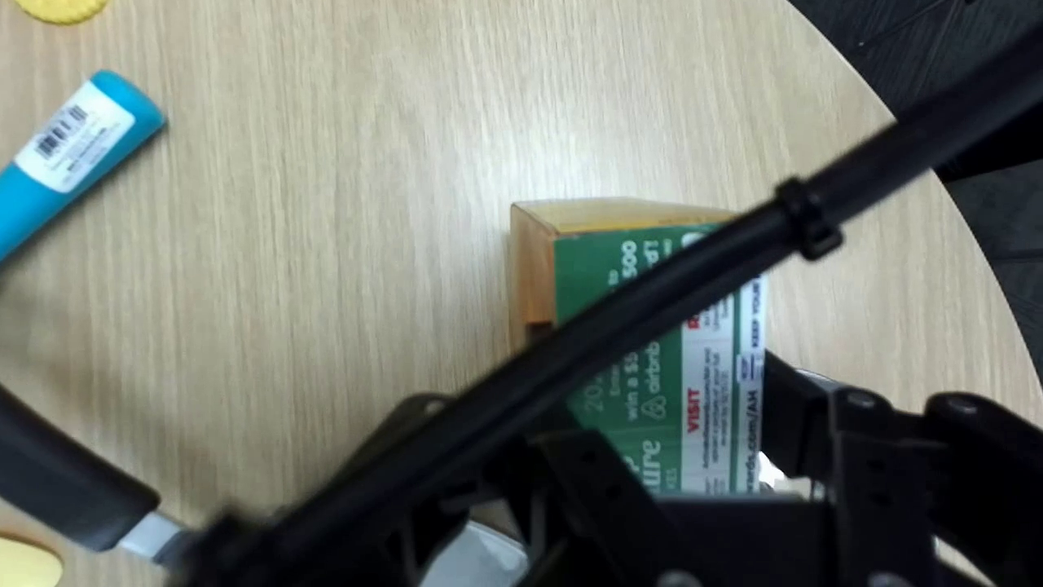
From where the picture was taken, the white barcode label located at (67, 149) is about 25 centimetres away.
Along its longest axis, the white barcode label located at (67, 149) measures 4 centimetres.
